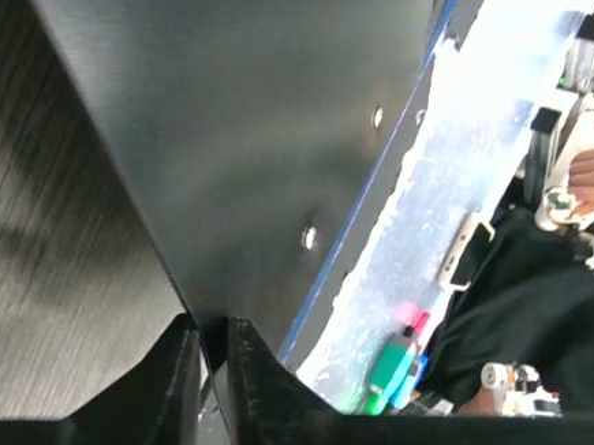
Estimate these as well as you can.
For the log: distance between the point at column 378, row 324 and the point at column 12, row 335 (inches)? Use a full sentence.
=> As the crow flies, the point at column 378, row 324 to the point at column 12, row 335 is 14.6 in.
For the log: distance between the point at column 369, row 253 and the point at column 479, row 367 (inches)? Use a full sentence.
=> As the crow flies, the point at column 369, row 253 to the point at column 479, row 367 is 32.6 in.
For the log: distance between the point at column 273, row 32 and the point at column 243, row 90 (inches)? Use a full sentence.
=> As the crow flies, the point at column 273, row 32 to the point at column 243, row 90 is 0.7 in.
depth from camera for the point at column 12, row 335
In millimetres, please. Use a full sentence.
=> The estimated depth of the point at column 12, row 335 from the camera is 135 mm.
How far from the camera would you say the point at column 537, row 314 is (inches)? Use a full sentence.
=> The distance from the camera to the point at column 537, row 314 is 41.7 in.
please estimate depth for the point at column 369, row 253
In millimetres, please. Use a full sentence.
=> The depth of the point at column 369, row 253 is 363 mm.
